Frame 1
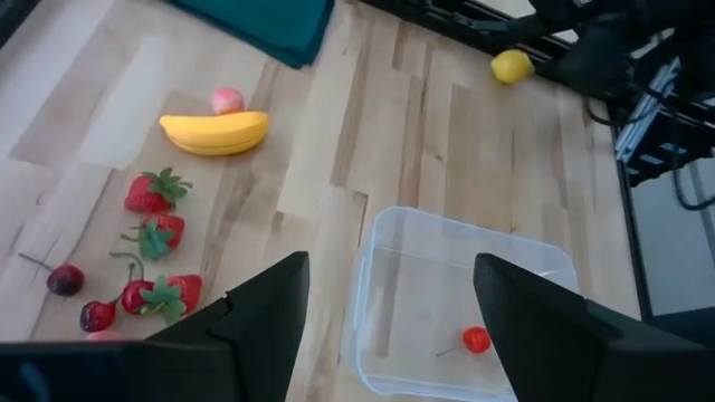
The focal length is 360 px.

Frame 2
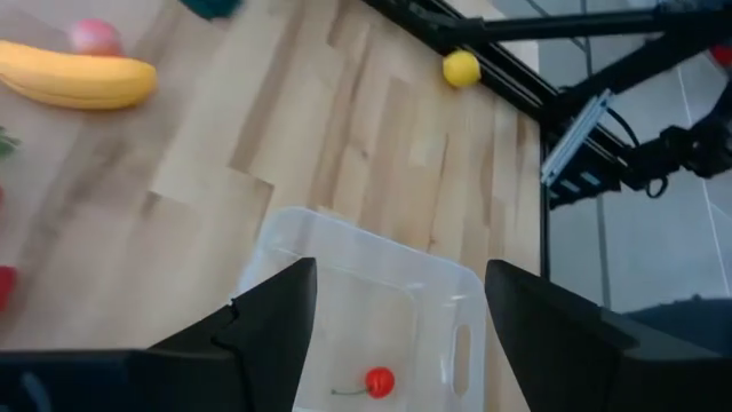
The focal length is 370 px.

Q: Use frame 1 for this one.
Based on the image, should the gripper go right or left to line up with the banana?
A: left
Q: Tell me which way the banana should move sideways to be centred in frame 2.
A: right
